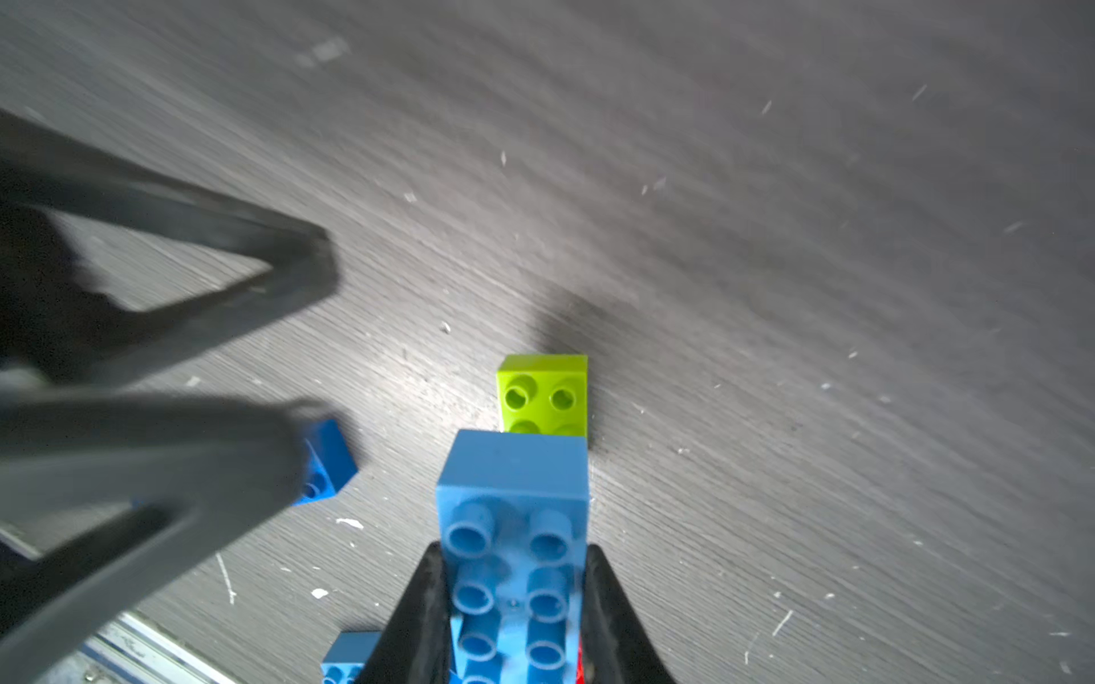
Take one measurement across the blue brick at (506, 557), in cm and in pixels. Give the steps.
True span ≈ 3.0 cm
Opposite edges: (444, 557), (584, 557)
Span in the image = 584 - 444 = 140 px
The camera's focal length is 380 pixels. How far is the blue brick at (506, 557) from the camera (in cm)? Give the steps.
Distance = focal length * true span / span in the image = 380 * 3.0 / 140 = 8.1 cm
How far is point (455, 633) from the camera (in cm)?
8.7
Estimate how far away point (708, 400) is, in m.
0.161
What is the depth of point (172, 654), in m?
0.281
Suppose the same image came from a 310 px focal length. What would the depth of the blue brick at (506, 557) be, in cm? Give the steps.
Distance = focal length * true span / span in the image = 310 * 3.0 / 140 = 6.6 cm
